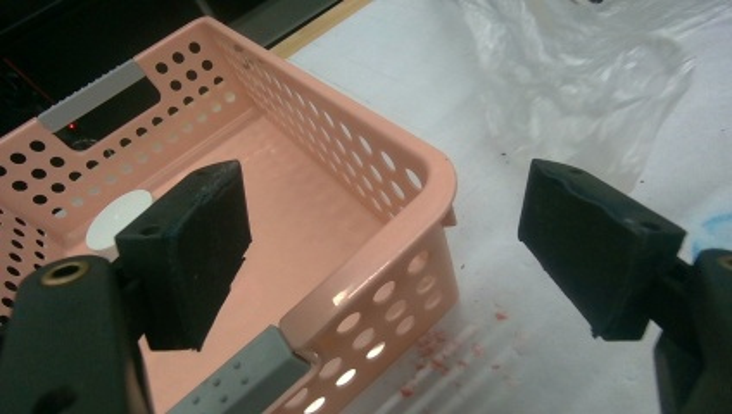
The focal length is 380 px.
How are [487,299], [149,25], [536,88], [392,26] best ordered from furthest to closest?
[149,25] → [392,26] → [536,88] → [487,299]

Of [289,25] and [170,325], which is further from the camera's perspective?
[289,25]

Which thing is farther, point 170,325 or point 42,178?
point 42,178

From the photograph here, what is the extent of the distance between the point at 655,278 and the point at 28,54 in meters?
1.97

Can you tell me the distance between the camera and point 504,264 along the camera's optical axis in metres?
0.17

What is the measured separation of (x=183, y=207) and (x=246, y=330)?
135 mm

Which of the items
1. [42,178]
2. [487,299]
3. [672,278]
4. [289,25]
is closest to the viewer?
[672,278]

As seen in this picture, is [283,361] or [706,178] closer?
[283,361]

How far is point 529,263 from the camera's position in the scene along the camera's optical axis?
6.58 inches

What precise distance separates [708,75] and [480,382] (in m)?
0.20

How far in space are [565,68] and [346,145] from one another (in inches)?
6.53

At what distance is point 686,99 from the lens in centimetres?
19.4

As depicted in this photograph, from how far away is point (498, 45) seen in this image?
0.28 m

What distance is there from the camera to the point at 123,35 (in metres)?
1.41

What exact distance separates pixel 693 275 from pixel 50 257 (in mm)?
357

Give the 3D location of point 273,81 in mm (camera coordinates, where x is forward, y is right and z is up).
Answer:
(214, -52, 72)

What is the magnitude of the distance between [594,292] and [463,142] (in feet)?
0.53

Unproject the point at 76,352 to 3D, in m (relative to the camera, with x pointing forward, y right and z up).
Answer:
(0.051, -0.039, -0.020)

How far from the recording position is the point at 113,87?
0.917ft

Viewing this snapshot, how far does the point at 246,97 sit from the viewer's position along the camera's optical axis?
1.055ft

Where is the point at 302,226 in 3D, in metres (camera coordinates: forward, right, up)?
(0.226, -0.037, -0.012)

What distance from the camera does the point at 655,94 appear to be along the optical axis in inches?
7.97

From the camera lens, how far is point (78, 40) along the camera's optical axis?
139.5cm
